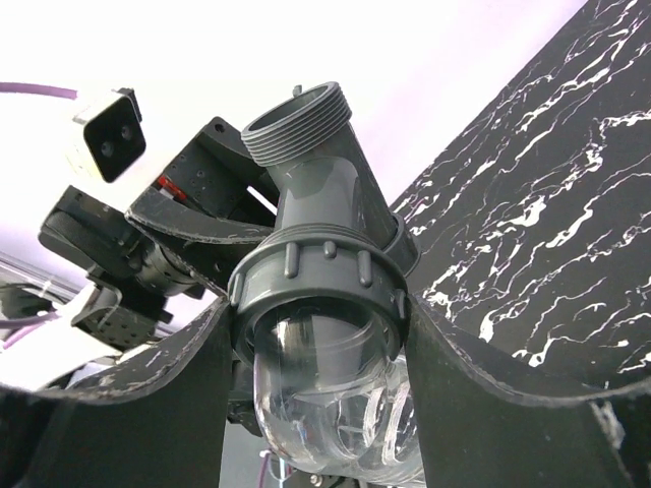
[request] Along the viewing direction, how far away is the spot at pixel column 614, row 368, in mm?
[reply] 303
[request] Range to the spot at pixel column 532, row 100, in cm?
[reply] 53.5
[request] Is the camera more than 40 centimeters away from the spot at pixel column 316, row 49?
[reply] yep
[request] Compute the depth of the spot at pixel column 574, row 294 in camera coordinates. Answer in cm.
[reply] 35.6
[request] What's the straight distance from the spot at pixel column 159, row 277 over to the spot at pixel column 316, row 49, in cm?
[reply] 42.3
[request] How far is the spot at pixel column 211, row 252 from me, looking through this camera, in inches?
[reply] 9.4
